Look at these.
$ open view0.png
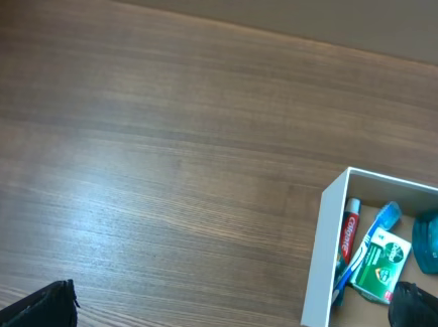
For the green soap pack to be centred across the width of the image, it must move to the left.
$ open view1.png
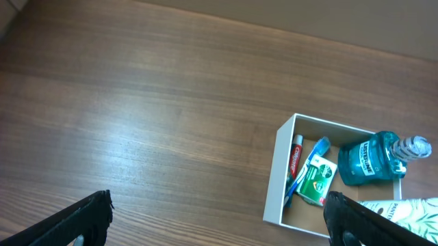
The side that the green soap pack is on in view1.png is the right.
